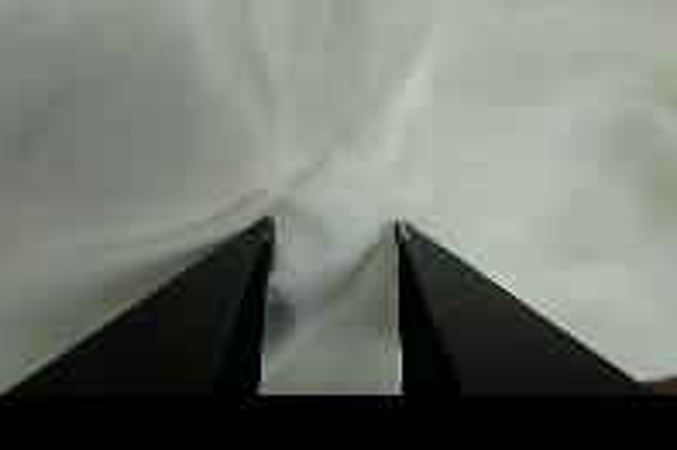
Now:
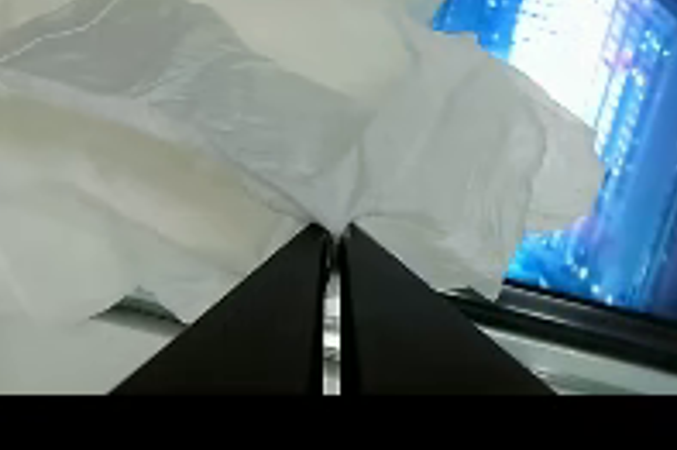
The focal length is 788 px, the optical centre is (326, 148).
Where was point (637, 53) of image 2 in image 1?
out of view
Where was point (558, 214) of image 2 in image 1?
out of view
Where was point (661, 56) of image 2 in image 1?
out of view
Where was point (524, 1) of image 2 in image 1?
out of view
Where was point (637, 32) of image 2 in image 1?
out of view
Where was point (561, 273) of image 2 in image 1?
out of view
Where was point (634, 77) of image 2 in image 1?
out of view
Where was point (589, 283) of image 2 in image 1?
out of view
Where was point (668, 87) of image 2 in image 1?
out of view
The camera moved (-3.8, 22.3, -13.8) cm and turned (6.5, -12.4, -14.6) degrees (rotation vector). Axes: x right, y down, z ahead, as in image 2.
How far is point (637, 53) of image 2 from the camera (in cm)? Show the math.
Match in image 1: out of view, so can't triangulate
Depth by eye ≈ 36.8 cm
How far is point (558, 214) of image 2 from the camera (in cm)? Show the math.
Match in image 1: out of view, so can't triangulate
Depth by eye ≈ 37.8 cm
